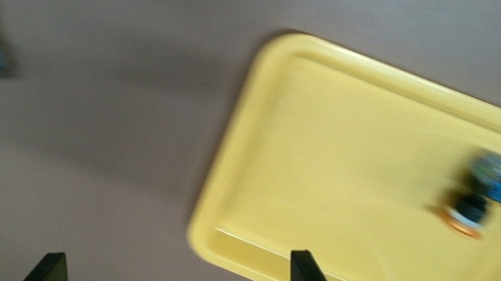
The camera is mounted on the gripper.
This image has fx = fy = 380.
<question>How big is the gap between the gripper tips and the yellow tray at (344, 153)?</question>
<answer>approx. 25.9 centimetres</answer>
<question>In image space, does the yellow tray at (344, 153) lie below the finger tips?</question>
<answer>no</answer>
